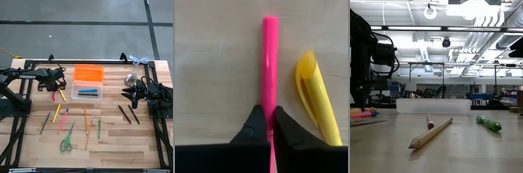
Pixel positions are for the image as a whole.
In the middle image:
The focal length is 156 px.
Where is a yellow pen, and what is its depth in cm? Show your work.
Pixel: (318, 96)
Endpoints: (304, 105), (328, 97)
Span in pixels = sqrt((328 - 304)^2 + (105 - 97)^2) = 25 px
Real span: about 1.7 cm
Distance from the camera = focal length * real span / span in pixels = 156 * 1.7 / 25 = 10.6 cm
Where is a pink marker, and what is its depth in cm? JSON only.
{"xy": [269, 67], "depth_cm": 9.6}
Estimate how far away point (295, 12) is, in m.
0.09
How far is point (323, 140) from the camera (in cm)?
11.8
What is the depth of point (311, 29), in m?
0.10
